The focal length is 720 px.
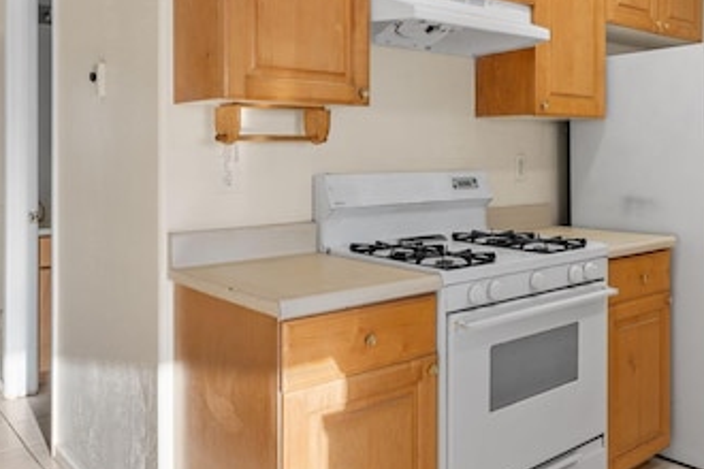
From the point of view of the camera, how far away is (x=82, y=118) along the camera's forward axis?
277cm

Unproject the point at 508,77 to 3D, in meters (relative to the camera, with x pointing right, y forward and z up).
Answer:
(0.63, 2.81, 0.63)

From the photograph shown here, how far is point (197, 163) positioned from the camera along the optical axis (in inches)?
88.6

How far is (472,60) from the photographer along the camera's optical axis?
295cm

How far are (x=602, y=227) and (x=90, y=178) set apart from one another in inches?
80.6

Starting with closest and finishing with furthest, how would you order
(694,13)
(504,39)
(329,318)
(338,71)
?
(329,318) < (338,71) < (504,39) < (694,13)

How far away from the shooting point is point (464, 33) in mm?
2502

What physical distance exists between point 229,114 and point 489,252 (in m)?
0.93

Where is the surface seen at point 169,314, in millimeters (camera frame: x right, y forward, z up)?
(-518, 2252, -225)

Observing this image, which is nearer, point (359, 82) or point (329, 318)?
point (329, 318)

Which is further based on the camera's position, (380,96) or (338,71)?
(380,96)

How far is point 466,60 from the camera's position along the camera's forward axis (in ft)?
9.61

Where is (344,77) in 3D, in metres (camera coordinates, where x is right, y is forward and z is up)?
(-0.02, 2.16, 0.47)

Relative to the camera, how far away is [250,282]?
1974 mm

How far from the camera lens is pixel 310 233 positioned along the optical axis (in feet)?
8.16

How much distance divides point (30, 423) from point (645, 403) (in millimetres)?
2781

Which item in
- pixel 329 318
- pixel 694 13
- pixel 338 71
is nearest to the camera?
pixel 329 318

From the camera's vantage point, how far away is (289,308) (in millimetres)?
1720

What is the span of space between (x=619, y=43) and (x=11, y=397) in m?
3.57

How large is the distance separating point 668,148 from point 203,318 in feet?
6.18

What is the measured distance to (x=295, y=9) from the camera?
204 cm

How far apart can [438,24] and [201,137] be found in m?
0.83

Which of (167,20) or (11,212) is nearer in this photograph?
(167,20)
